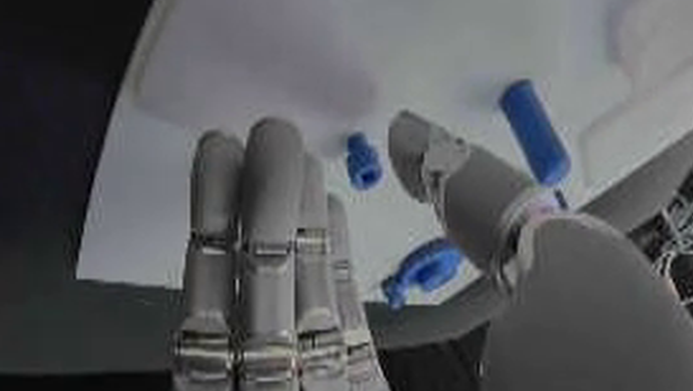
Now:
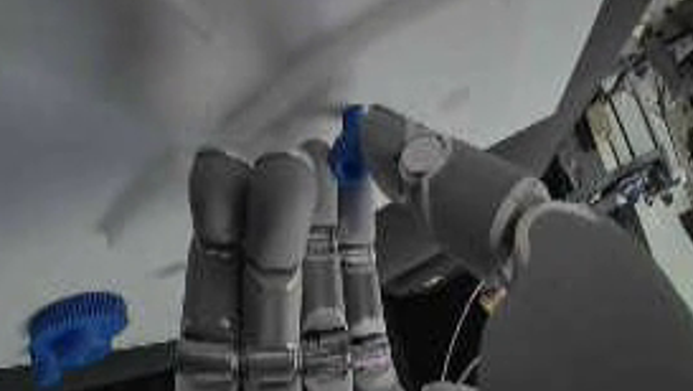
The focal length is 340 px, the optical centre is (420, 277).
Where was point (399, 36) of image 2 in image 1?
[654, 93]
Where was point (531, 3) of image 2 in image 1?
out of view
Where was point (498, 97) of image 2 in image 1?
[680, 115]
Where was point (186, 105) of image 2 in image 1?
[579, 122]
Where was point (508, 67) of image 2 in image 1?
[688, 98]
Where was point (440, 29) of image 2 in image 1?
[667, 87]
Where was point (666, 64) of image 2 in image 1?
out of view
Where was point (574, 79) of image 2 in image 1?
out of view
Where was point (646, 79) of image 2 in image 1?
out of view
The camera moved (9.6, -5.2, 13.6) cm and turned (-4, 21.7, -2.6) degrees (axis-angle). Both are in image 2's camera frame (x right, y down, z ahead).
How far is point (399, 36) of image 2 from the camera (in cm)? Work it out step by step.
Match in image 1: (654, 93)
Lens distortion: too large to triangulate
Depth ≈ 10.2 cm
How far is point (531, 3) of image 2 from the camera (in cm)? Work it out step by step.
Match in image 1: out of view, so can't triangulate
Depth ≈ 11.2 cm
